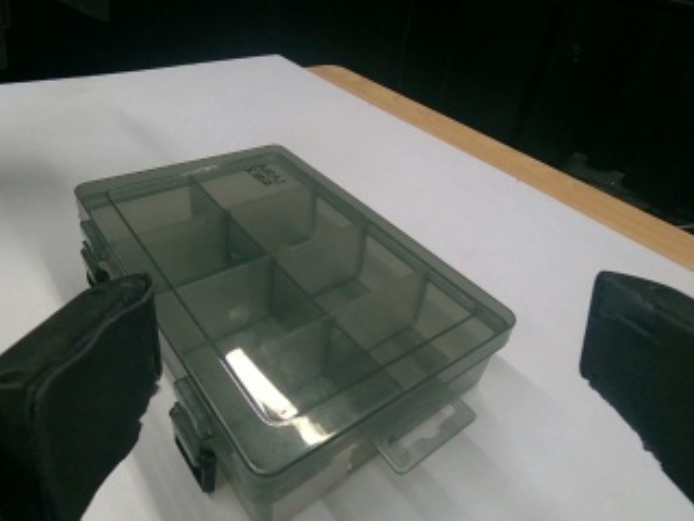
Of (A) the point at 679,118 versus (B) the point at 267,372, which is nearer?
(B) the point at 267,372

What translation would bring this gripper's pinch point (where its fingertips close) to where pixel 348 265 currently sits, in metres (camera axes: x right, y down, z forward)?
(-0.004, -0.003, 0.161)

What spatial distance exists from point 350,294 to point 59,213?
206 millimetres

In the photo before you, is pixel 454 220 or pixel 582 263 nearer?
pixel 582 263

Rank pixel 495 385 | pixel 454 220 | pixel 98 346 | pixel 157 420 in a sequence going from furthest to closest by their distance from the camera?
pixel 454 220 > pixel 495 385 > pixel 157 420 > pixel 98 346

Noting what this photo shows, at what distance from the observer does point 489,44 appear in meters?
1.450

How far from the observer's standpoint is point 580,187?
0.469m

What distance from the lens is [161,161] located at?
1.250 feet

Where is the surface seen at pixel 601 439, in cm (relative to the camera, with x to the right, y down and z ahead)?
(11.8, 8.3, 22.1)

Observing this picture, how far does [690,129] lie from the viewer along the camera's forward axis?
167.2 cm

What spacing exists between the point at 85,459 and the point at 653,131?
2.123m

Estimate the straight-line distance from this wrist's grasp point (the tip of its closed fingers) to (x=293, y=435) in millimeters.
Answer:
67

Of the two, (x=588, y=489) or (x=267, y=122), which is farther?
(x=267, y=122)

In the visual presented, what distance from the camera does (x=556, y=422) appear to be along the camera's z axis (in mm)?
226

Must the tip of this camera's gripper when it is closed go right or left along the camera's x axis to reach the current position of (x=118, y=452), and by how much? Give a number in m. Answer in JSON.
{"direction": "left", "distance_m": 0.039}

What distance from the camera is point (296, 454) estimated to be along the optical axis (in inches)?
5.76

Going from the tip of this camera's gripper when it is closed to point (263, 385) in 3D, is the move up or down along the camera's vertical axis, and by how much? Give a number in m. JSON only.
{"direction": "down", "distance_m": 0.038}

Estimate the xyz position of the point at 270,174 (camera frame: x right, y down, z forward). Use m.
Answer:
(-0.049, -0.055, 0.299)

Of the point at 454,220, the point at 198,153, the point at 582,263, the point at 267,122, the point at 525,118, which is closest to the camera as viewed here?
the point at 582,263

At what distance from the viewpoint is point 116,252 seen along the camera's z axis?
0.212 metres

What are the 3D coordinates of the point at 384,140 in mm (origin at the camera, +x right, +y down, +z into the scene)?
(36, -117, 459)

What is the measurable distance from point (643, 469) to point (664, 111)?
190.7cm

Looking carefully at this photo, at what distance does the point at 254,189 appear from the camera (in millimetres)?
287

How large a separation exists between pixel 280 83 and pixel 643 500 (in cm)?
51.5

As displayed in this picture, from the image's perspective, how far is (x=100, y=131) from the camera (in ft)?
1.351

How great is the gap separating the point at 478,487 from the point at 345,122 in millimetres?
377

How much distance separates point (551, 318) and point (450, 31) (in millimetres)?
1459
